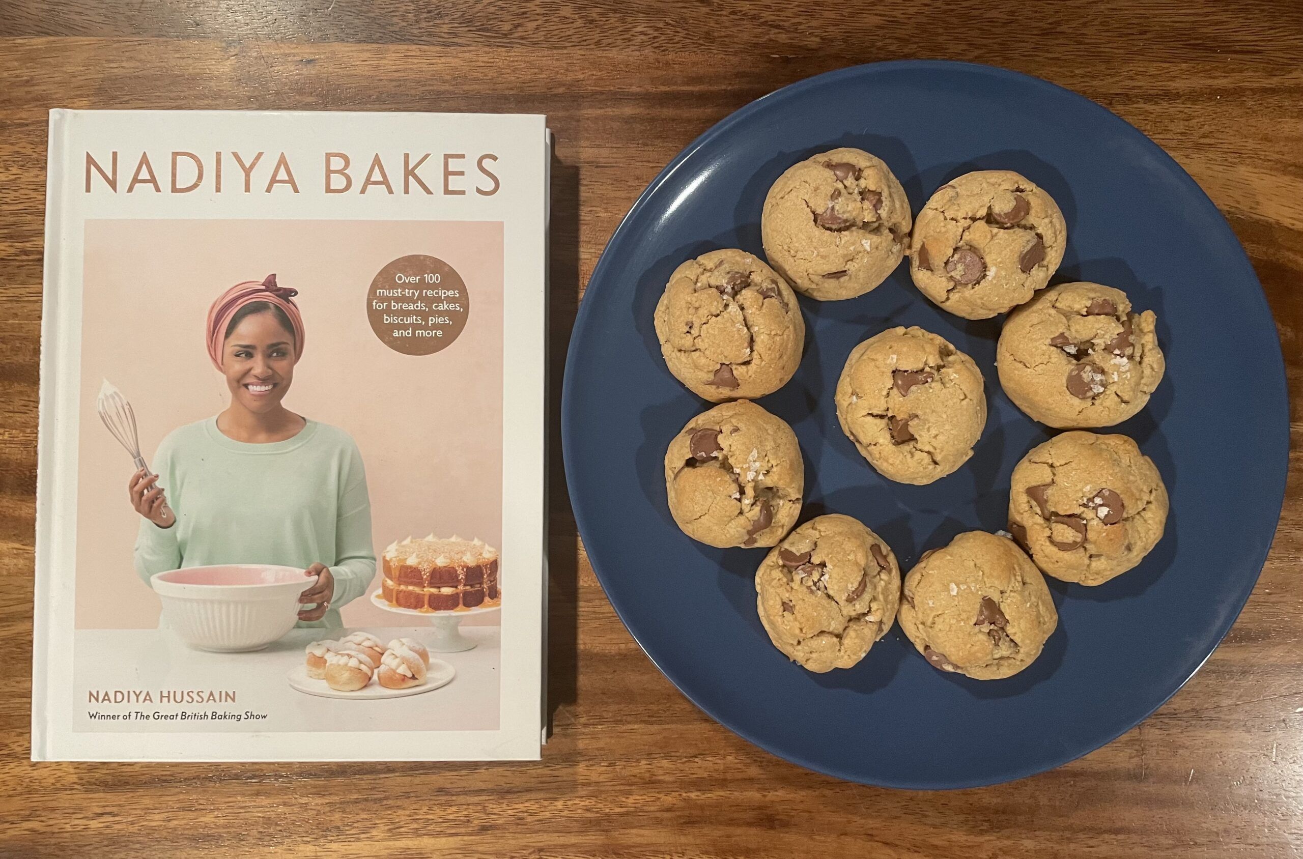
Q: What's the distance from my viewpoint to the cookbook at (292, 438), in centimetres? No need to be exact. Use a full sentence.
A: The z-distance from the camera to the cookbook at (292, 438) is 37 centimetres.
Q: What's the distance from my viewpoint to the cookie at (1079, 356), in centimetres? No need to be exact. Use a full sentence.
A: The z-distance from the camera to the cookie at (1079, 356) is 32 centimetres.
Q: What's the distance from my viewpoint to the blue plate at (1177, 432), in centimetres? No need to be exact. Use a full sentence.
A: The z-distance from the camera to the blue plate at (1177, 432) is 34 centimetres.
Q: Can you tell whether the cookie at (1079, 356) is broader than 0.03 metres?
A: yes
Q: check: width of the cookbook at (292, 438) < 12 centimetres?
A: no
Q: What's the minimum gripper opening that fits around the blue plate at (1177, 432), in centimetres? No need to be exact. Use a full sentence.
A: The real width of the blue plate at (1177, 432) is roughly 28 centimetres.
